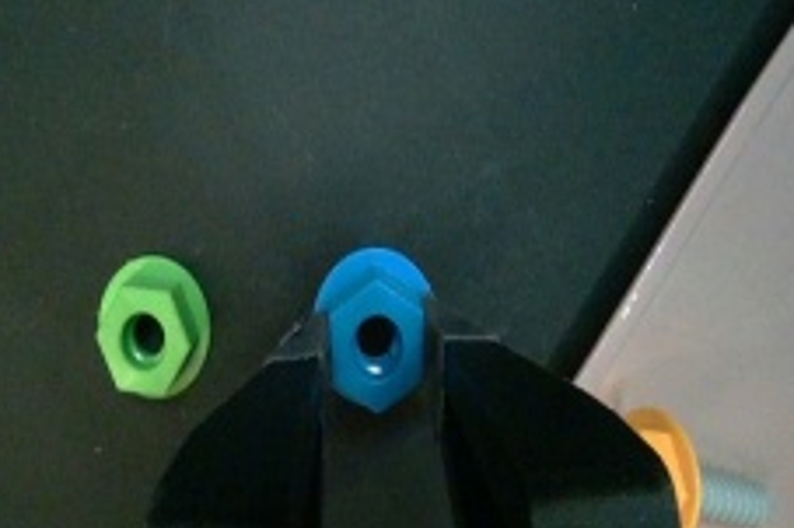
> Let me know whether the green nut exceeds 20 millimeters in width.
yes
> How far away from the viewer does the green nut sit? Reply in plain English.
About 170 millimeters from the camera.
